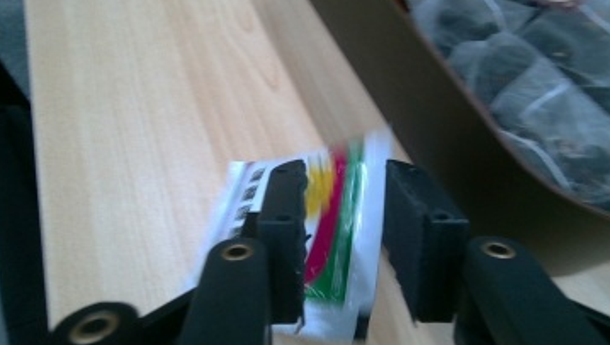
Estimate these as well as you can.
camera depth of the striped sachet seen at (337,225) ... 99 mm
sensor-to-pixel (186,128) distance ... 191 mm
pixel (148,289) camera depth ... 155 mm
pixel (146,24) depth from viewpoint ... 227 mm
estimated depth of pixel (101,247) ... 164 mm
